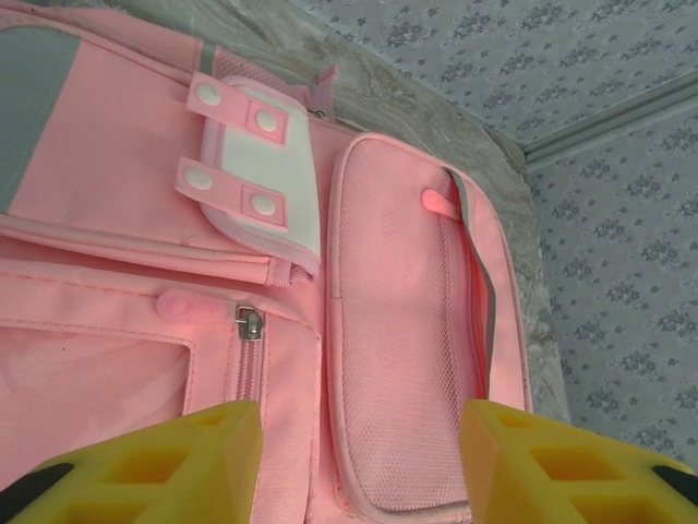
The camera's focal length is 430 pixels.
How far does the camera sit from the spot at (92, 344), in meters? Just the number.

0.156

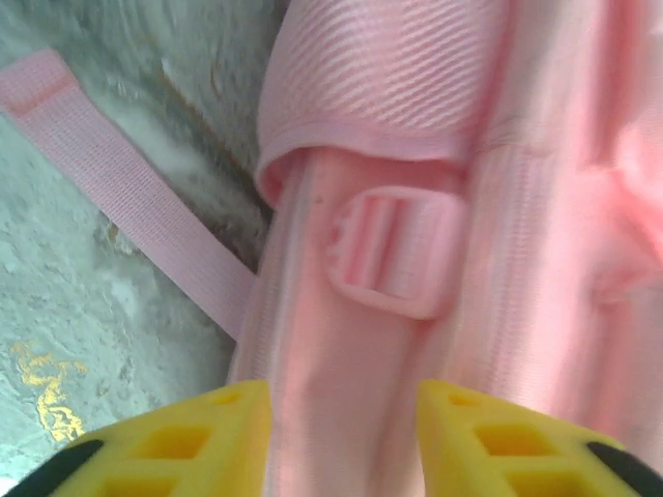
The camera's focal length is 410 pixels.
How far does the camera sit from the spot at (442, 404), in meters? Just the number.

0.076

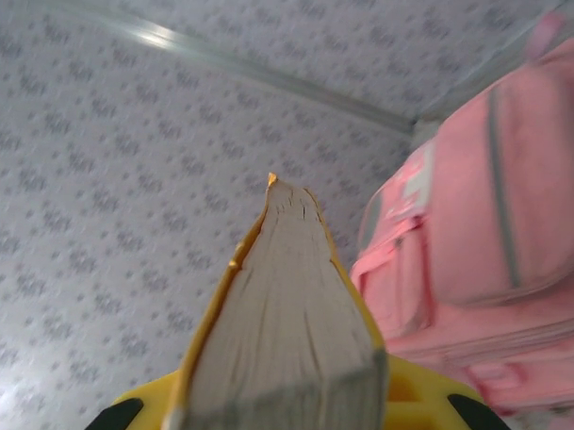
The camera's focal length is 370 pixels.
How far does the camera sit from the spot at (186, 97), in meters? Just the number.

0.751

